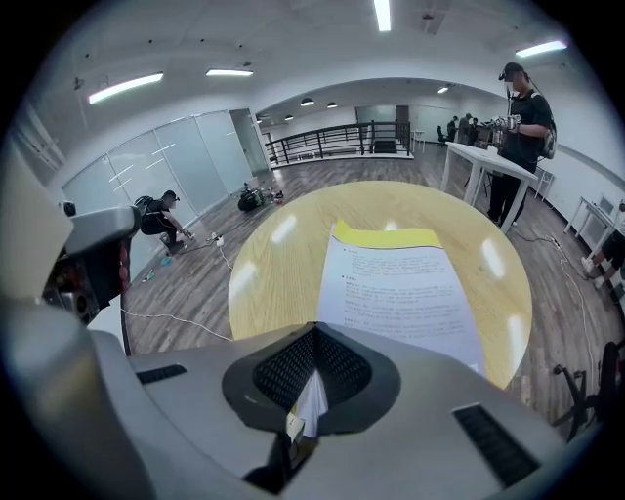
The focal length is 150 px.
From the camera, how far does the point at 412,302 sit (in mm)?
153

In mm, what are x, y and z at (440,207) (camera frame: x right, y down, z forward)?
(306, -112, 292)

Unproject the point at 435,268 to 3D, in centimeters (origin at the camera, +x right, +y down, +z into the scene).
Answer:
(16.5, 2.1, 17.3)

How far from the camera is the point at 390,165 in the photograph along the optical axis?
9.636ft

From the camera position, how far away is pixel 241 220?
7.454 ft

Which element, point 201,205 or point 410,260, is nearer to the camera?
point 410,260

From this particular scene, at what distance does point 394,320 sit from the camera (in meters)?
0.146

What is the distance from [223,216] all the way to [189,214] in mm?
1263

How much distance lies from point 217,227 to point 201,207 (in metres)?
1.611

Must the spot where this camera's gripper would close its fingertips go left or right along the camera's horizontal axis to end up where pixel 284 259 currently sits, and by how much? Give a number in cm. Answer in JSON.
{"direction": "left", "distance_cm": 5.0}

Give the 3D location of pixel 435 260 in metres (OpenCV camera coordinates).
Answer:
(0.172, 0.010, 0.181)

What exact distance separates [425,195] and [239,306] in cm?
50.2

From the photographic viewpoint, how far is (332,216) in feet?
1.112

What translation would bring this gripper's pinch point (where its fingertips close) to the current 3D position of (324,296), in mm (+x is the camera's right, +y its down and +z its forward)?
(18, 3, 82)

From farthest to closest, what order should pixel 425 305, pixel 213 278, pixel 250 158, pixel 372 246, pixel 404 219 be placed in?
pixel 250 158
pixel 213 278
pixel 404 219
pixel 372 246
pixel 425 305

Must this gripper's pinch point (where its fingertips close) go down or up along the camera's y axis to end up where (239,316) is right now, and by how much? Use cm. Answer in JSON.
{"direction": "down", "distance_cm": 4.1}

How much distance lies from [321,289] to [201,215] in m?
4.351

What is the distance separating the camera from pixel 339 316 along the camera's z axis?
165mm

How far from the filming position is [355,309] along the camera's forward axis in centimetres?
16.7

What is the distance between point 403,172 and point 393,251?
3.231 meters

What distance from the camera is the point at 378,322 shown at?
149mm

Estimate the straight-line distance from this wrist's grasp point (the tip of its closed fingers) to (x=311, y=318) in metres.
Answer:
0.074

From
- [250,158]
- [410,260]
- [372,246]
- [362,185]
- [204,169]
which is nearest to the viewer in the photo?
[410,260]

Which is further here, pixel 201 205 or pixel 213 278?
pixel 201 205

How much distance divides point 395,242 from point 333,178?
3013mm

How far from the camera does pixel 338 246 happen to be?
0.244 m
